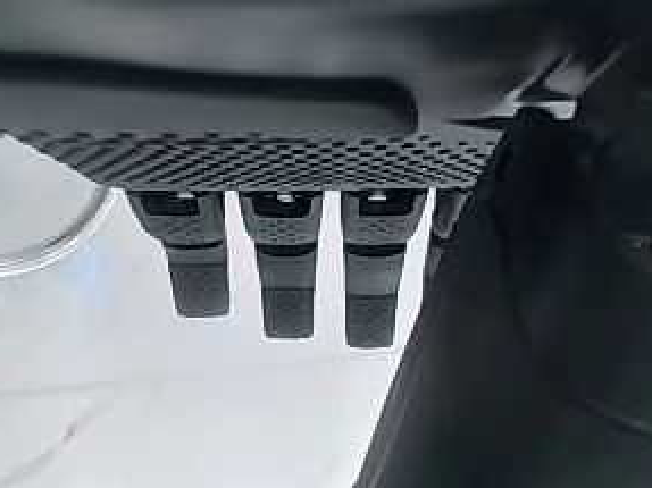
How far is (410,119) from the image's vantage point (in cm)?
7.1

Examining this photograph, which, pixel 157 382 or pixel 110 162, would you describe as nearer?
pixel 110 162

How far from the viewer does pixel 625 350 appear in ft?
0.211

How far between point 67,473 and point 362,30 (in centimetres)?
72.6

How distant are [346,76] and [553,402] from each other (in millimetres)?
38

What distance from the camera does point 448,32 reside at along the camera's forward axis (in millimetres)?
62

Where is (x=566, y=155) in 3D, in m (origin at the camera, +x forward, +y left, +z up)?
(0.067, -0.023, 0.008)

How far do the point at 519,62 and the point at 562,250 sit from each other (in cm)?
1.8

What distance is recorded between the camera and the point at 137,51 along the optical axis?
2.57 inches

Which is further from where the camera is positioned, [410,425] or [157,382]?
[157,382]

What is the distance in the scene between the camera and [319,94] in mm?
69

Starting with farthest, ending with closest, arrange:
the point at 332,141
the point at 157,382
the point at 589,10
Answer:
the point at 157,382 → the point at 332,141 → the point at 589,10

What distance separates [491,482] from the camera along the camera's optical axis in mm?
73

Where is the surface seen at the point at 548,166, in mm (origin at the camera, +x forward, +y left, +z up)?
(68, -22, 8)

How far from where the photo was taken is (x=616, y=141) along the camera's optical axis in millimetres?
64

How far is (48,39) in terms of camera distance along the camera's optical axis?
6.4 centimetres

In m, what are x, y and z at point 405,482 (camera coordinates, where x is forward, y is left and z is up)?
(0.079, -0.009, -0.028)

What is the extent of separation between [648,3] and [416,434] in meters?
0.049

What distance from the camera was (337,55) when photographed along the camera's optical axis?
6.5 cm

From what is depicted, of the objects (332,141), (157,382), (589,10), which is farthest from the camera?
(157,382)

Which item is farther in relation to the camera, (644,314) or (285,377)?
(285,377)

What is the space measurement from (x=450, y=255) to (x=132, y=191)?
0.184 ft

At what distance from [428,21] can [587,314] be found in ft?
0.102
